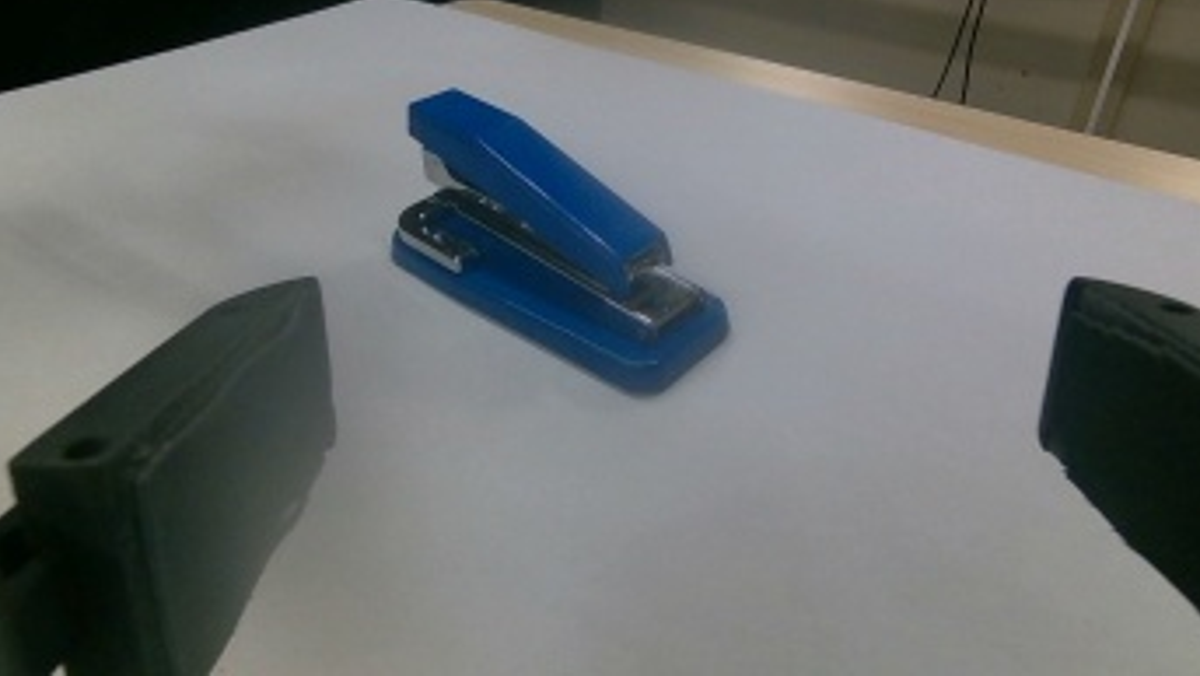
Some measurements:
Input: Check whether the blue stapler at (526, 239) measures more than 40 mm from side to side.
A: No
B: Yes
Output: B: Yes
